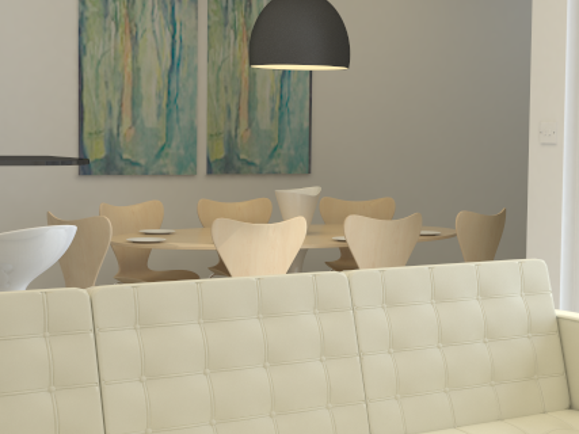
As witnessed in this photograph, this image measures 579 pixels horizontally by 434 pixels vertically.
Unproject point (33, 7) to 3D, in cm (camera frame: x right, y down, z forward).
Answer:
(-158, -130, 762)

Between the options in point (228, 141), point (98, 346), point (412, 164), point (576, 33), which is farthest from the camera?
point (412, 164)

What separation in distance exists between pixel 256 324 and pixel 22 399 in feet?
2.22

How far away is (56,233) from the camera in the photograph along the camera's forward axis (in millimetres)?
3968

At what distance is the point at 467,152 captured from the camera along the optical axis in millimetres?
9421

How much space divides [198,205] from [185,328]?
14.4 ft

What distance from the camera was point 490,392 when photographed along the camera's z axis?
3.68m

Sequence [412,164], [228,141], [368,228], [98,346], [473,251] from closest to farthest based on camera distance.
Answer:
1. [98,346]
2. [368,228]
3. [473,251]
4. [228,141]
5. [412,164]

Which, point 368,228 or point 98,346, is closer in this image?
point 98,346

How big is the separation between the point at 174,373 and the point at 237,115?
529 cm

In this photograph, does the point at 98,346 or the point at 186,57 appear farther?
the point at 186,57

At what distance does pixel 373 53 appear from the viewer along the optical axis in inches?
351

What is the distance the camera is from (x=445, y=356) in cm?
363

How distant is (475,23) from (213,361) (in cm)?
664

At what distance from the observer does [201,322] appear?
326 centimetres

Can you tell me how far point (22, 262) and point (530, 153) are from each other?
2.94m

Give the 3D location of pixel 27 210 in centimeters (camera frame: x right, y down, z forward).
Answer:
(-163, -4, 770)

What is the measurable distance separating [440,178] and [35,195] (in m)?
3.19

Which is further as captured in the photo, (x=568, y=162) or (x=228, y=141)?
(x=228, y=141)

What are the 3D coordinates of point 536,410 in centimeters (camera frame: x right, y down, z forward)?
(78, 61, 375)

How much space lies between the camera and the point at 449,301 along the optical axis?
3.68m

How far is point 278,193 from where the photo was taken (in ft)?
23.1

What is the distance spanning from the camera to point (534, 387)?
3.77 m
